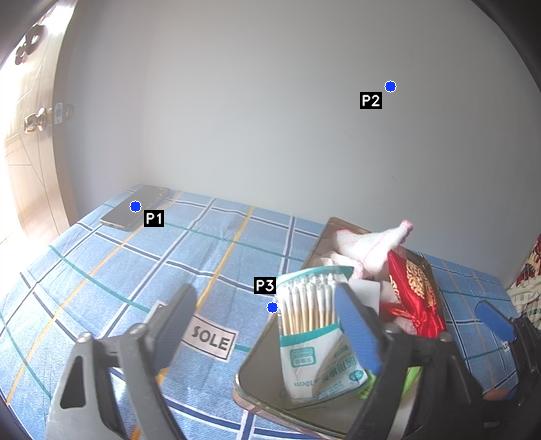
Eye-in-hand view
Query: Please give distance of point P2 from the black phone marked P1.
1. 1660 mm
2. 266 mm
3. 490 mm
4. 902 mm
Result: 3
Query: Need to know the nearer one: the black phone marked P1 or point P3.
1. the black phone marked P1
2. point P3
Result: 2
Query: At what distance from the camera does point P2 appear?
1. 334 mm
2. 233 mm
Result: 2
